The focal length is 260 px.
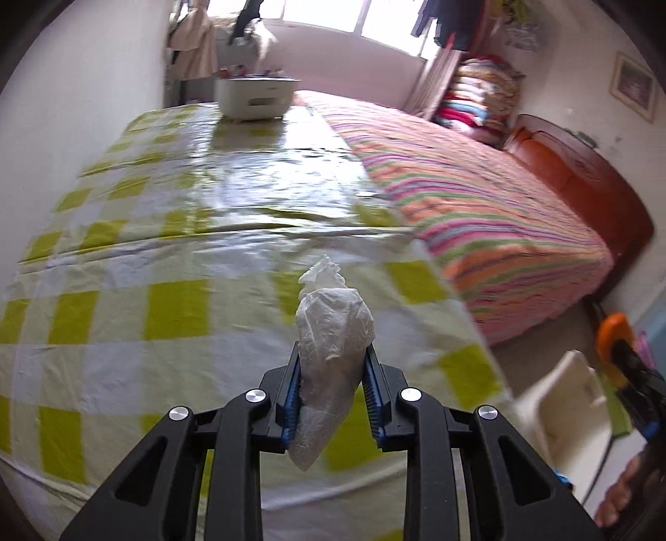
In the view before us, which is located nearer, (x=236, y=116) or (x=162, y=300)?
(x=162, y=300)

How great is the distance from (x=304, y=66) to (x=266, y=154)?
2318 millimetres

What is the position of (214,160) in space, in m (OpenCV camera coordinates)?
(-0.191, -0.197, 0.346)

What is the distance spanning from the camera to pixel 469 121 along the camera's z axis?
1.856 metres

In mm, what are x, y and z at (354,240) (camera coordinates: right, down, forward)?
(24, -45, 275)

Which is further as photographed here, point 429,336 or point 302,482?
point 429,336

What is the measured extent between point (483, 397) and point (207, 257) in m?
0.274

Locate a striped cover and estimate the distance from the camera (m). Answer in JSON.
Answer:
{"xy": [478, 200], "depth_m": 0.463}

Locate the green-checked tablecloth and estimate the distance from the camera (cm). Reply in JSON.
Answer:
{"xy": [167, 249], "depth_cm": 20.7}

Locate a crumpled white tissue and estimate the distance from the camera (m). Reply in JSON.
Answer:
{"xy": [333, 324], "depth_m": 0.105}

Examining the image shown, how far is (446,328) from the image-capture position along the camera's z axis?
8.66 inches

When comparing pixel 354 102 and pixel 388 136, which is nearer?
pixel 388 136

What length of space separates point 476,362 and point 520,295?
38.6 cm

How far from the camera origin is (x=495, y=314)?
1.456 ft

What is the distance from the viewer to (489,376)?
0.626ft

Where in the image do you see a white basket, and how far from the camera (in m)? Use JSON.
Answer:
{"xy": [254, 98], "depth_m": 0.465}

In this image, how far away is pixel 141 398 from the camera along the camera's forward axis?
0.120m

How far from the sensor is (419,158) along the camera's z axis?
559mm

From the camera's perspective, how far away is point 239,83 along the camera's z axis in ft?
1.400

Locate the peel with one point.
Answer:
(612, 333)

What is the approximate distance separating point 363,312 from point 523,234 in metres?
0.532

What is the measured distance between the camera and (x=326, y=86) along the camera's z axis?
2.004 m
